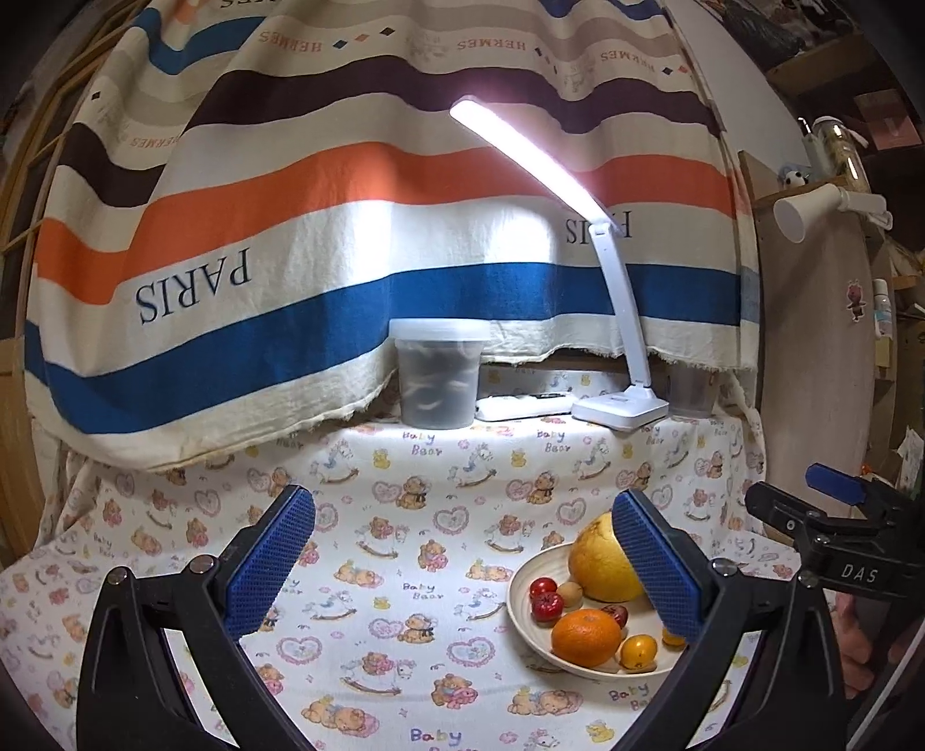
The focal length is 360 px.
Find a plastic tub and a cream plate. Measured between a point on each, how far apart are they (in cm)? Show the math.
Plastic tub: pixel (438, 350), depth ≈ 33.0 cm
Cream plate: pixel (550, 564), depth ≈ 31.8 cm
Difference across the image ≈ 24.0 cm
Depth difference = 33.0 − 31.8 = 1.2 cm
Straight-line distance = √(difference across the image² + depth difference²) = √(24.0² + 1.2²) = 24.0 cm
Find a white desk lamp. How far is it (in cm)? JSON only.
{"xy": [624, 410], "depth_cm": 36.0}
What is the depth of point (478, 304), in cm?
39.0
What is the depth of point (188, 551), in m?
0.272
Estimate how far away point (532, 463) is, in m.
0.347
